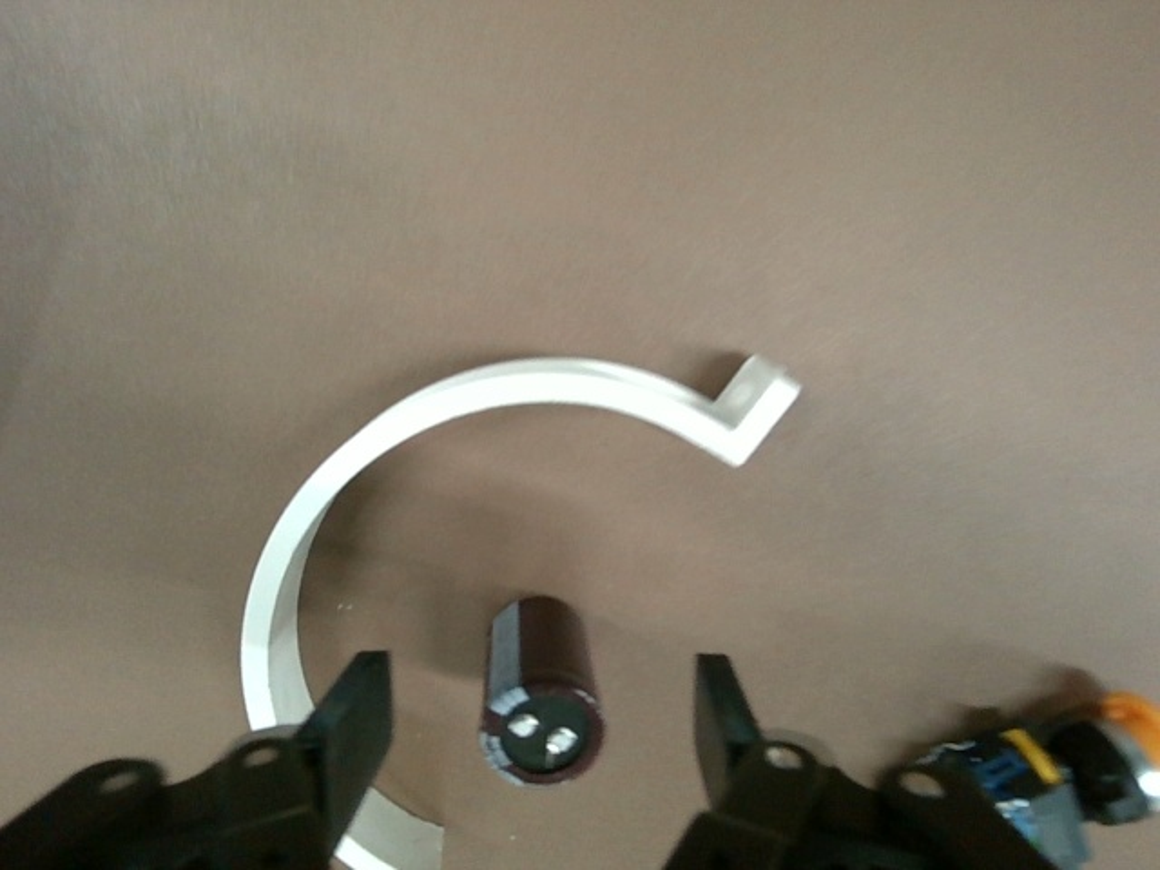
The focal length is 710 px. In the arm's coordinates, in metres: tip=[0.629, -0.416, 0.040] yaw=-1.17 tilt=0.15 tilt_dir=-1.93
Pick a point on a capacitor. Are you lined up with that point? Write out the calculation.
Capacitor: pixel (539, 655)
Where the gripper would land: (541, 708)
Error right in the picture ~ 0.001 m
Error up in the picture ~ 0.007 m
Picture right, in the arm's axes = (cos(yaw), sin(yaw)) = (cos(-1.17), sin(-1.17)) = (0.390, -0.921)
Picture up, in the arm's axes = (-sin(yaw), cos(yaw)) = (0.921, 0.390)
Move = error right * picture right + error up * picture up = 0.001 * (0.390, -0.921) + 0.007 * (0.921, 0.390) = (0.007, 0.002) m
New position = tip + move = (0.629, -0.416) + (0.007, 0.002) = (0.636, -0.414) m
Distance to move = sqrt(0.007**2 + 0.002**2) = 0.007 m
Lined up (within 0.02 m)? 0.007 < 0.02, so yes
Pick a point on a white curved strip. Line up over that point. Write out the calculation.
White curved strip: pixel (526, 385)
Where the gripper would land: (541, 708)
Error right in the picture ~ 0.001 m
Error up in the picture ~ 0.074 m
Picture right, in the arm's axes = (cos(yaw), sin(yaw)) = (cos(-1.17), sin(-1.17)) = (0.390, -0.921)
Picture up, in the arm's axes = (-sin(yaw), cos(yaw)) = (0.921, 0.390)
Move = error right * picture right + error up * picture up = 0.001 * (0.390, -0.921) + 0.074 * (0.921, 0.390) = (0.069, 0.028) m
New position = tip + move = (0.629, -0.416) + (0.069, 0.028) = (0.698, -0.388) m
Distance to move = sqrt(0.069**2 + 0.028**2) = 0.074 m
Lined up already (within 0.02 m)? 0.074 >= 0.02, so no
